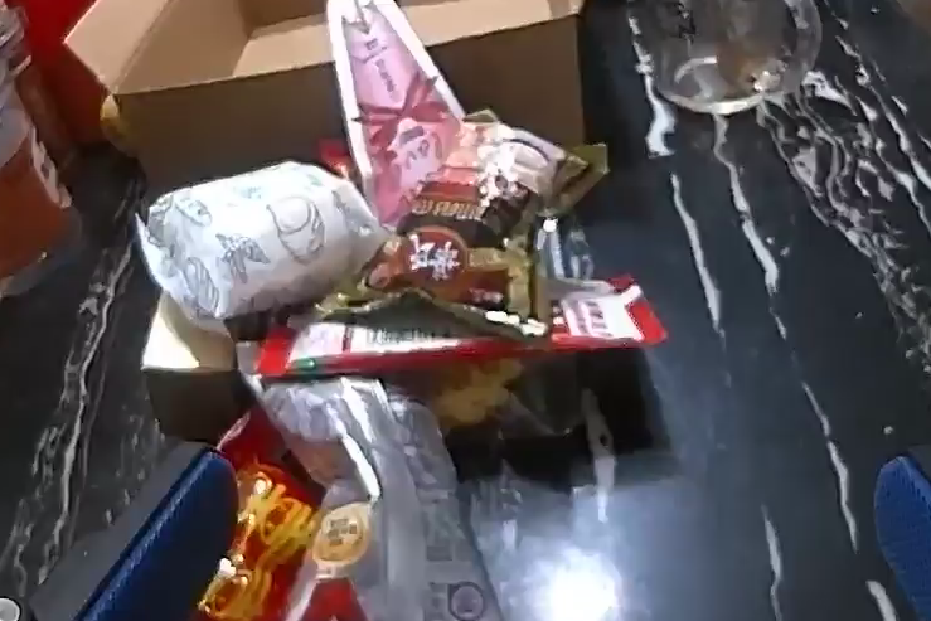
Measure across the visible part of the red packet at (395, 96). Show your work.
True size ≈ 4.7 cm
Edges: (342, 112), (445, 81)
Size in the image = √((445 − 342)² + (112 − 81)²) = 108 px
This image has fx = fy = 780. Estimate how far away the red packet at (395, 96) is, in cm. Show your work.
Distance from the camera = focal length × true size / size in the image = 780 × 4.7 / 108 = 33.9 cm
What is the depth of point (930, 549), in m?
0.090
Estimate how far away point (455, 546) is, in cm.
21.4
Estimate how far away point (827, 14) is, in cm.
51.3
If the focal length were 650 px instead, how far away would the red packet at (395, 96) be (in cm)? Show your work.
Distance from the camera = focal length × true size / size in the image = 650 × 4.7 / 108 = 28.3 cm
